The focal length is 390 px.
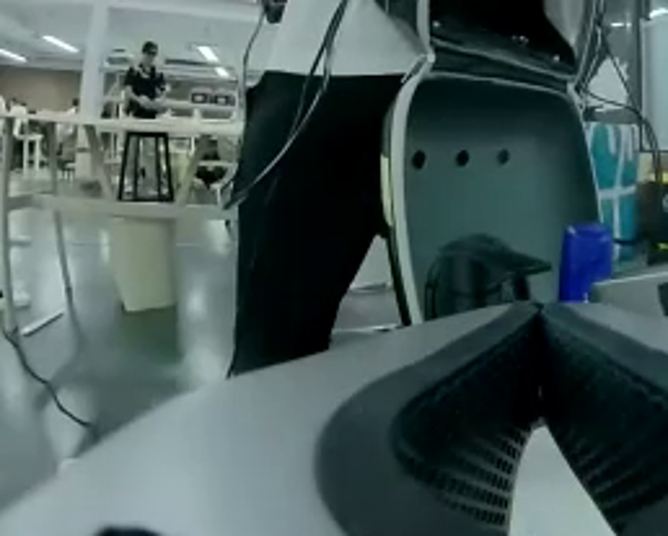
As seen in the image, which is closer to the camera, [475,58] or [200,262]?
[475,58]

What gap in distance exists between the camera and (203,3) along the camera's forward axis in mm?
4882

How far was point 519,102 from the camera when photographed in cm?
43.1

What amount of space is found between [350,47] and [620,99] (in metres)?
3.52

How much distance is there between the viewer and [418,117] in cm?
42.7

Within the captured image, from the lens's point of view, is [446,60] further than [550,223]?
No

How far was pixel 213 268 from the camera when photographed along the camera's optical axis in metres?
2.37

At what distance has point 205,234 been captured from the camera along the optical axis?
308.5cm

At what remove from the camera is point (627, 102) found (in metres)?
2.53

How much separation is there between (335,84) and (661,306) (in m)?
0.44

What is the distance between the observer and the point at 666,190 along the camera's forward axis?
1.85m

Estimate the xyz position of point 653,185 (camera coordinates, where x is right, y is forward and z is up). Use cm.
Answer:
(200.2, 193.7, 40.0)

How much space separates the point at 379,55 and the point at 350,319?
51.44 inches

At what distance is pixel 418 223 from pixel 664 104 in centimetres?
330.0

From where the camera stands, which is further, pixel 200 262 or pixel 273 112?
pixel 200 262

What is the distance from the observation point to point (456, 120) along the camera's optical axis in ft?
1.44

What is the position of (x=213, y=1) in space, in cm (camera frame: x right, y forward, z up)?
(-192.9, 486.1, 329.5)

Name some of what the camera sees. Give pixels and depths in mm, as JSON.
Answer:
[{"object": "bottle", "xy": [589, 257], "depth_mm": 260}]
